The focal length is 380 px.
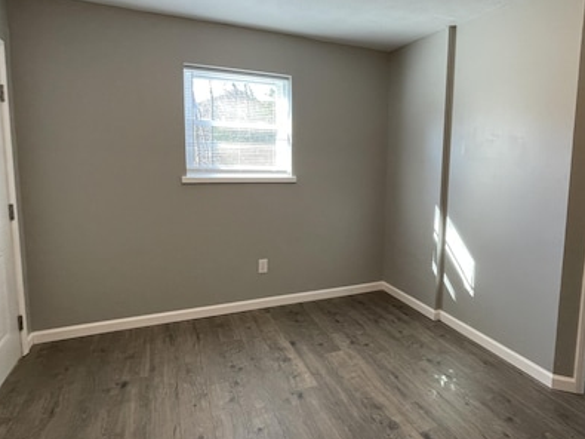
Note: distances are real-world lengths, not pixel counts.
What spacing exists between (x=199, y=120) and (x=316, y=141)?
1.03 m

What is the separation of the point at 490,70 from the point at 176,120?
243 cm

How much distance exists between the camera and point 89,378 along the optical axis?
263cm

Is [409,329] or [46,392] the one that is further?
[409,329]

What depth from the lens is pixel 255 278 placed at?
140 inches

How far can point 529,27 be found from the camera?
2124 mm

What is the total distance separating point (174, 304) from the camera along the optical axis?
3.38m

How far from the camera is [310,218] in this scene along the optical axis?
3624 mm

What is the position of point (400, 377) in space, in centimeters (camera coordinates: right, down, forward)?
(73, 102, 242)

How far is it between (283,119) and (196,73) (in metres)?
0.81

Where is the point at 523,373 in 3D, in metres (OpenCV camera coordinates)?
(1.56, 1.02, 2.34)

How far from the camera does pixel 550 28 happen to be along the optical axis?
1.99 metres

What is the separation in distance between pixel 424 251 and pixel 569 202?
1.44 metres

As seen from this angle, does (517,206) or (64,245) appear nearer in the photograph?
(517,206)

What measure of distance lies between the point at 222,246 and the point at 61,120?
1.47 meters

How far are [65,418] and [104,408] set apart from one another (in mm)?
169

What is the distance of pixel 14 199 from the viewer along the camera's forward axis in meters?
2.78

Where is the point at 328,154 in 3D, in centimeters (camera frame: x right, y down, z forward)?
(38, -63, 356)

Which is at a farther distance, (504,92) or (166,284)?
(166,284)

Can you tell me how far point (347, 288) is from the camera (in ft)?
12.6

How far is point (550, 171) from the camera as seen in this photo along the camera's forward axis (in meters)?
2.08
